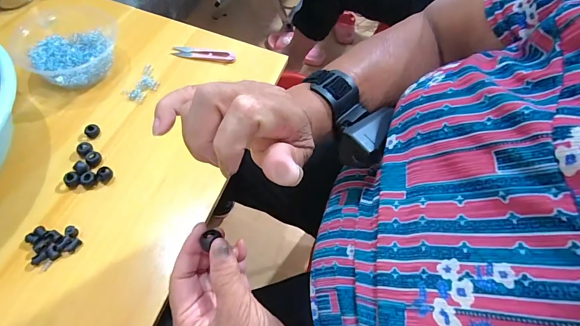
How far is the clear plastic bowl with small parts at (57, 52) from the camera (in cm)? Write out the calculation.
Edges: (10, 47), (115, 47)
True span ≈ 15.7 cm
Apparent span = 115 - 10 = 105 px
Focal length ≈ 320 px
Distance from the camera = focal length · true span / apparent span = 320 · 15.7 / 105 = 47.8 cm
